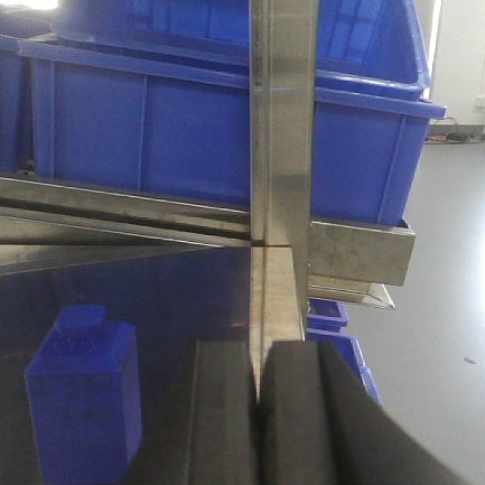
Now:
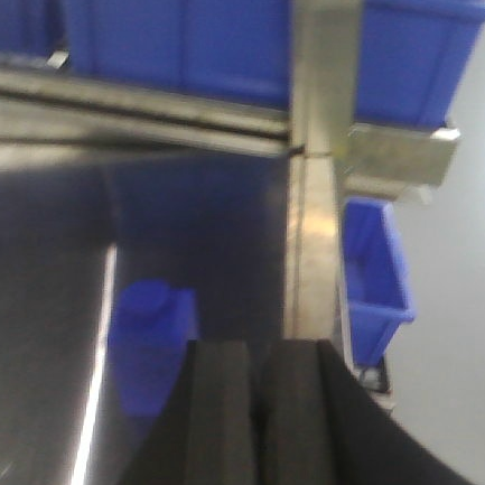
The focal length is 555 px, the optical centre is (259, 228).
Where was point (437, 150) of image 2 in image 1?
[397, 246]
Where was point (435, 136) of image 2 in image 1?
[394, 230]
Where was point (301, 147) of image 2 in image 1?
[262, 238]
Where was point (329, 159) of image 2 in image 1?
[289, 249]
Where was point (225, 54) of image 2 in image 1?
[187, 157]
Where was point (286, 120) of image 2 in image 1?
[247, 215]
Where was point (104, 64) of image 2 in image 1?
[68, 169]
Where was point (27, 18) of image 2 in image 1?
out of view
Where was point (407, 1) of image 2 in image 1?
[353, 104]
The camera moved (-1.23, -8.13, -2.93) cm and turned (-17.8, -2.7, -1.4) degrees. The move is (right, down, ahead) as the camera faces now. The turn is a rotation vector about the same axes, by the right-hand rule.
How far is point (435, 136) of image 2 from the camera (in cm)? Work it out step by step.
Match in image 1: (394, 230)
Lens distortion: small
With the camera's turn undone = (394, 230) rotated by (17.8, 2.7, 1.4) degrees = (432, 55)
Shift in y = 55 - 136 = -81 px
Pixels from centre = 55 - 228 = -173 px
Depth = (focal length * move down - pixels from centre * move ahead) / shift = (555 * (-8.13) - (-173) * (-2.93)) / (-81) = (-4512.15 - 506.89) / (-81) = -5019.04 / (-81) = 62.0 cm
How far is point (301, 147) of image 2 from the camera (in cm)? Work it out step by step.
Match in image 1: (262, 238)
Lens distortion: small
With the camera's turn undone = (262, 238) rotated by (17.8, 2.7, 1.4) degrees = (291, 61)
Shift in y = 61 - 147 = -86 px
Pixels from centre = 61 - 228 = -167 px
Depth = (focal length * move down - pixels from centre * move ahead) / shift = (555 * (-8.13) - (-167) * (-2.93)) / (-86) = (-4512.15 - 489.31) / (-86) = -5001.46 / (-86) = 58.2 cm
